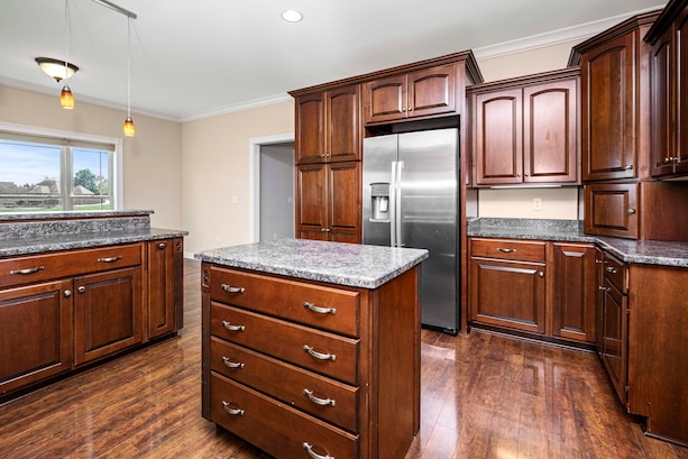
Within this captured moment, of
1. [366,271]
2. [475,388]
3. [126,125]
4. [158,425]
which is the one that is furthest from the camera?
[126,125]

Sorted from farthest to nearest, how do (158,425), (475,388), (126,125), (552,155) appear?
1. (126,125)
2. (552,155)
3. (475,388)
4. (158,425)

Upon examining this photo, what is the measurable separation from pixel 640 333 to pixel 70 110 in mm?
7023

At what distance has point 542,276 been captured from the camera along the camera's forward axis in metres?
2.61

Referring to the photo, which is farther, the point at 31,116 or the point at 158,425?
the point at 31,116

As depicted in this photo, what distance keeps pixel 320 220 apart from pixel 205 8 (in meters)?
2.11

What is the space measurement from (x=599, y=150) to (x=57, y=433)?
373 centimetres

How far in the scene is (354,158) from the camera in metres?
3.32

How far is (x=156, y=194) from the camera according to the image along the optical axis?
6257mm

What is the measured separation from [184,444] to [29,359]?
1.17 m

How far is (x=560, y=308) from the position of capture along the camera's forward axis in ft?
8.44

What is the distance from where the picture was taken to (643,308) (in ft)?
5.29

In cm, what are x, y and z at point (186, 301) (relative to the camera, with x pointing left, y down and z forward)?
(177, 81, 379)

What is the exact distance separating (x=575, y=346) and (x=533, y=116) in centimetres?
187

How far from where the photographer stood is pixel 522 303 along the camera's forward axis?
2.71 meters

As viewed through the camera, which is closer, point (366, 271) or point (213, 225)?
point (366, 271)

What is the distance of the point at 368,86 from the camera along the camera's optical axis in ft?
10.5

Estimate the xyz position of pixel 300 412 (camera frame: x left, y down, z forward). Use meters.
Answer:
(0.17, 0.71, 1.30)

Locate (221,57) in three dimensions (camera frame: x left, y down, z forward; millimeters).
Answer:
(1373, -1932, 3773)

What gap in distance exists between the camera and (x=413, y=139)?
295 cm

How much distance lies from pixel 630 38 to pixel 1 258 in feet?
13.3

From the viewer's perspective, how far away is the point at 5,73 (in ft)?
14.2
